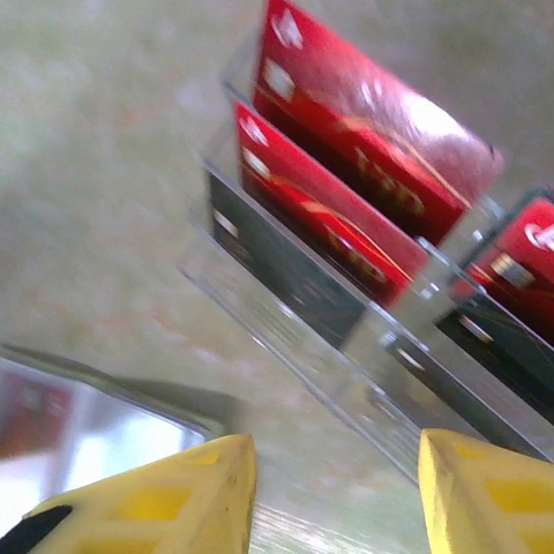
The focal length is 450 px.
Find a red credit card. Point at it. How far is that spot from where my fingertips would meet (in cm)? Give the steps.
Where the fingertips would meet: at (337, 453), depth ≈ 9.3 cm
Red credit card: at (383, 137), depth ≈ 14.2 cm
Ahead = object depth - fingertip depth = 14.2 - 9.3 = 4.9 cm
Right of the fingertips ≈ 1.6 cm
Down from the fingertips ≈ -8.1 cm
Total distance = √(ahead² + right² + down²) = √(4.9² + 1.6² + (-8.1)²) = 9.6 cm
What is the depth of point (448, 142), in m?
0.130
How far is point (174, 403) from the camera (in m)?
0.247
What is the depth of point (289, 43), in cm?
14.3
